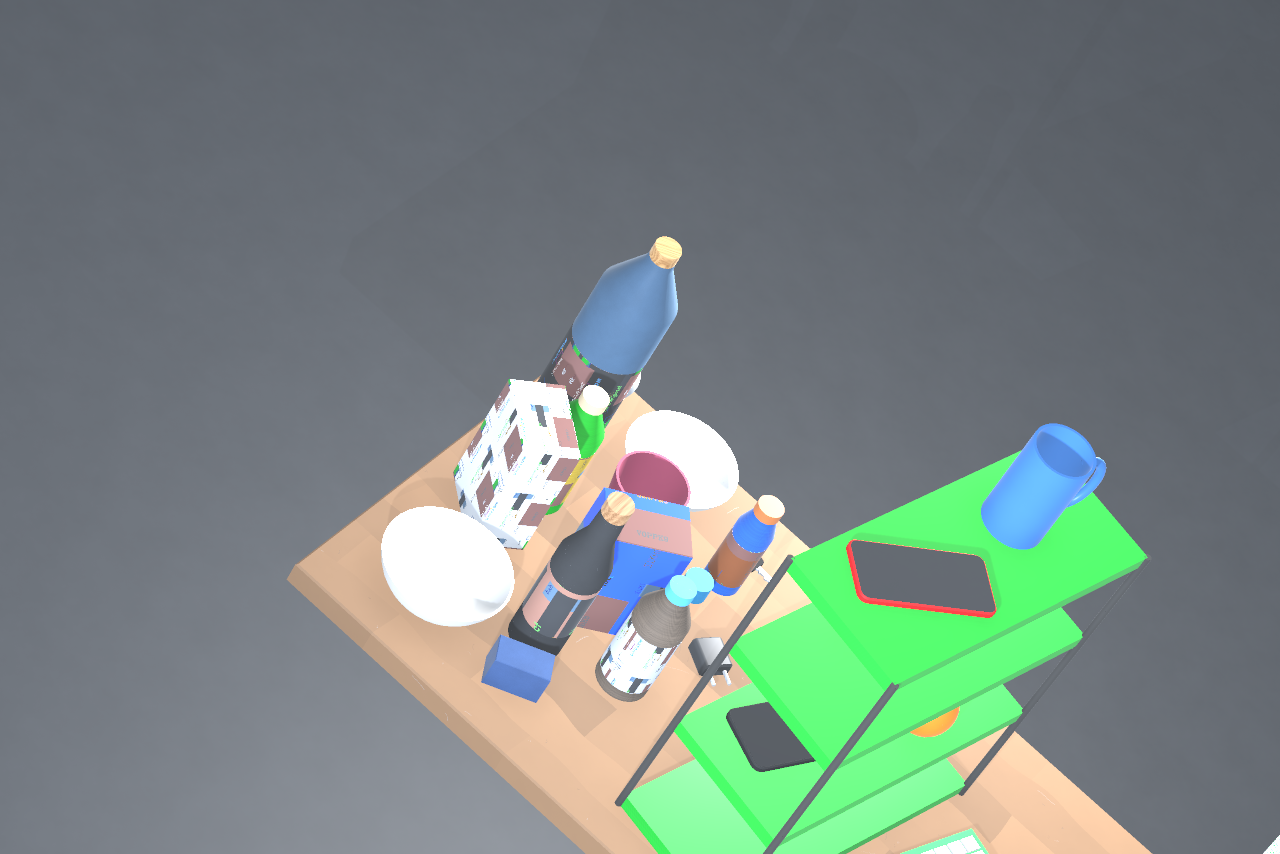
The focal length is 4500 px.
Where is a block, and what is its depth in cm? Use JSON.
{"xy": [518, 668], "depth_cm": 455.5}
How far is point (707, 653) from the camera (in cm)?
470.1
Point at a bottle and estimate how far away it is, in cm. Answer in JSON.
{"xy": [618, 326], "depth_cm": 465.6}
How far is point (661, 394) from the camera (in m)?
6.068
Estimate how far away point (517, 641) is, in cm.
457.7
